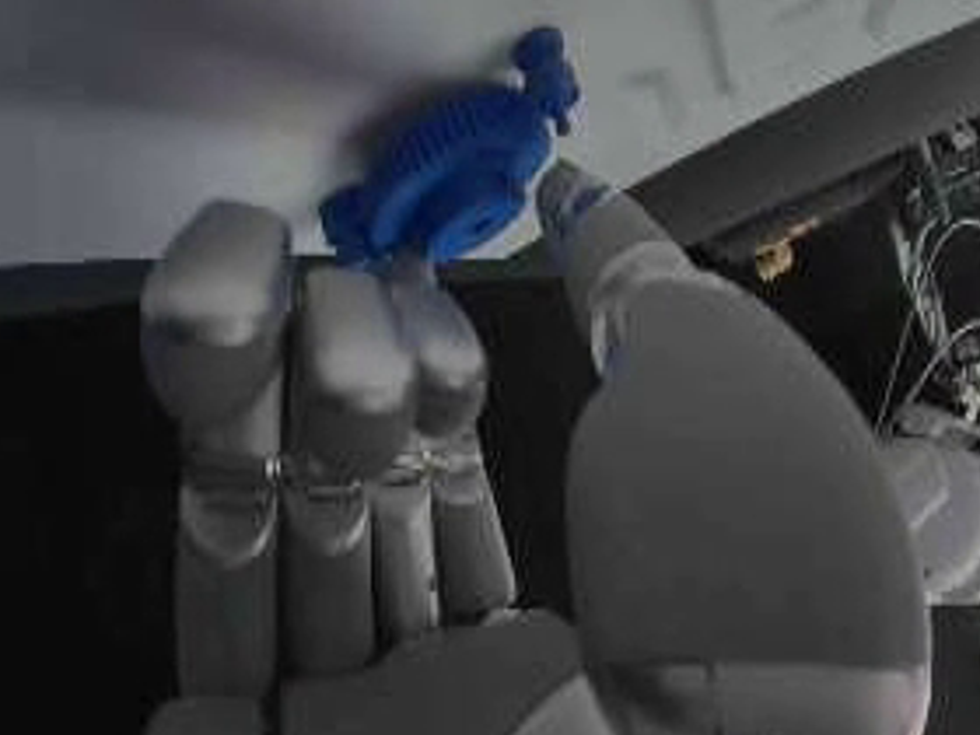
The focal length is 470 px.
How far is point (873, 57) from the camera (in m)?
0.17
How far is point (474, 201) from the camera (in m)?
0.12
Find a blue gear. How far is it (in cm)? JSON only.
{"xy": [460, 173], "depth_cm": 12.0}
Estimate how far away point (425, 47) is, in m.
0.10
